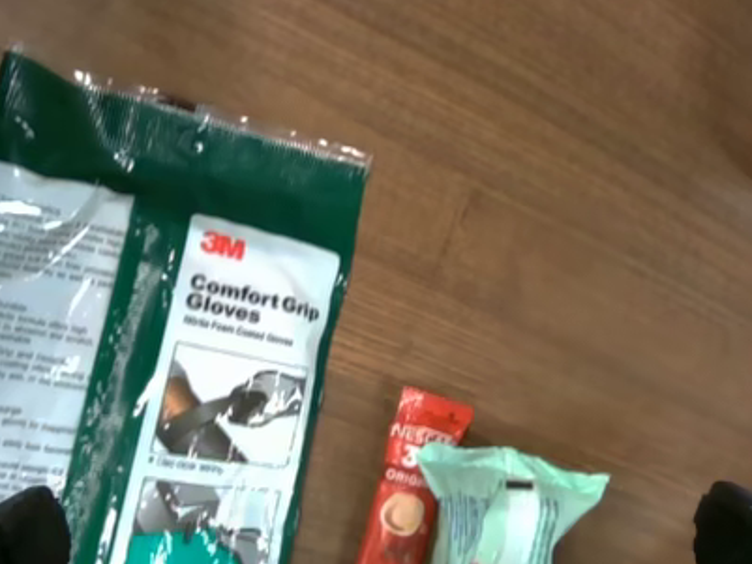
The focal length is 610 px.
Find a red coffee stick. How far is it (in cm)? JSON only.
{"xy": [432, 416], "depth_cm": 25.2}
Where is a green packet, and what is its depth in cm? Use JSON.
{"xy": [145, 265], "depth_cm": 21.2}
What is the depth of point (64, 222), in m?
0.21
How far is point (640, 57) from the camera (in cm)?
31.1
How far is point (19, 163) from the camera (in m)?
0.21
